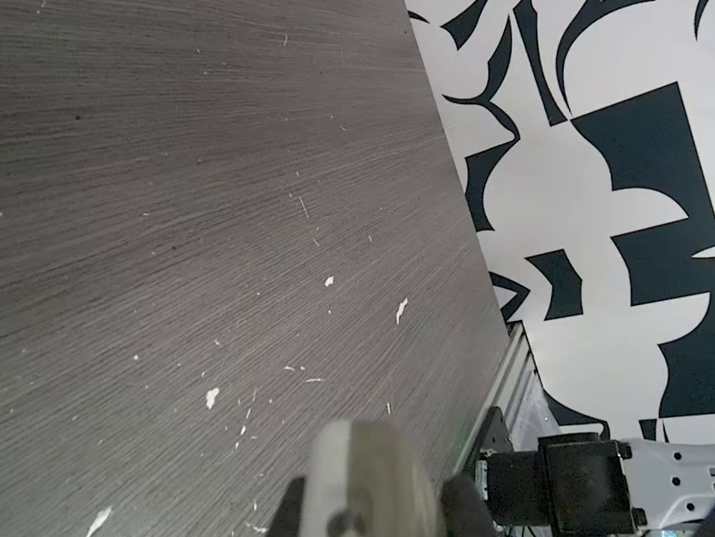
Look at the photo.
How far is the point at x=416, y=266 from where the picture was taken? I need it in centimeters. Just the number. 53.6
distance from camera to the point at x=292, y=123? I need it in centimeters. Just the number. 39.9
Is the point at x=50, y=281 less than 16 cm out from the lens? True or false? false
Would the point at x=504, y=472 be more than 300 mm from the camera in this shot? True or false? true
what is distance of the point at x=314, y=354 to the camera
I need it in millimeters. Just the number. 367
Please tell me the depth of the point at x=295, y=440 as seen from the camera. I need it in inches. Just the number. 13.3
